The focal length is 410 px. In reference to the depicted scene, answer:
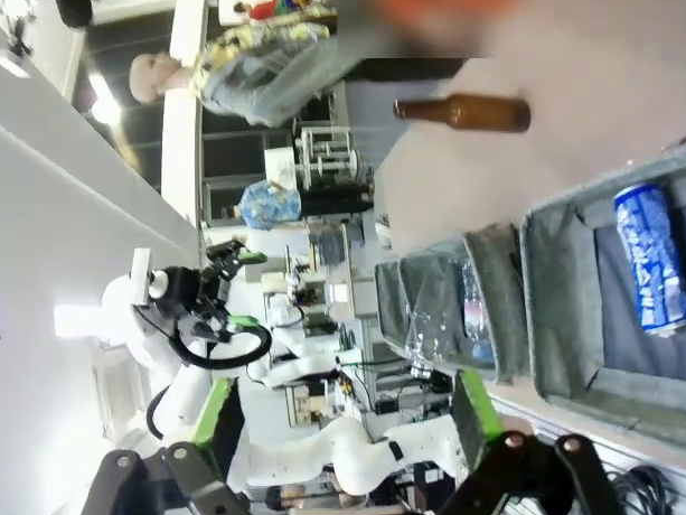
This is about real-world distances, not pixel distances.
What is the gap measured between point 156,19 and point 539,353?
7.886 meters

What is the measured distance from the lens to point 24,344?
1632mm

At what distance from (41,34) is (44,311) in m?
4.430

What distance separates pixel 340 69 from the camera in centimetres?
111.9

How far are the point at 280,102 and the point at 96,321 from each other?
92.98 inches

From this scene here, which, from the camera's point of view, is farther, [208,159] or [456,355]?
[208,159]

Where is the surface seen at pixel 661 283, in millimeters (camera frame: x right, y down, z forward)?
(268, 21, 262)

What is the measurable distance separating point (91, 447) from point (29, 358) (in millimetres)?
844

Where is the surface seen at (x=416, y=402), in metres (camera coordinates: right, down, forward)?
(0.492, 0.960, 2.526)

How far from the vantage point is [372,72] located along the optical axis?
124.5cm

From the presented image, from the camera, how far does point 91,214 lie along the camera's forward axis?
261.8 centimetres

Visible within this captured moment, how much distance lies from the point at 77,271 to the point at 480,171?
269.4cm

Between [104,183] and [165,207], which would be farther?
[165,207]

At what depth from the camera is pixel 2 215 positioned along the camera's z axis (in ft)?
5.084

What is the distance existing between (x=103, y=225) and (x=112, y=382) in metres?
1.233

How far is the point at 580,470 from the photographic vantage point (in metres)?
0.076

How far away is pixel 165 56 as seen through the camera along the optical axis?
123.7 cm

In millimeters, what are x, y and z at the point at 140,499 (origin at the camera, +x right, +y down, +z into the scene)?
(-52, 62, 81)

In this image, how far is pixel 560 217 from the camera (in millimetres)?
414

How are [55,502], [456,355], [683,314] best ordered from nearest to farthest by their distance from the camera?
[683,314]
[456,355]
[55,502]

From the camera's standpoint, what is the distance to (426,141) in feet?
2.868

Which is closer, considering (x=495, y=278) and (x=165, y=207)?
(x=495, y=278)

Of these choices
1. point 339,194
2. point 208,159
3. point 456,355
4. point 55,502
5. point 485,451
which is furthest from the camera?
point 208,159
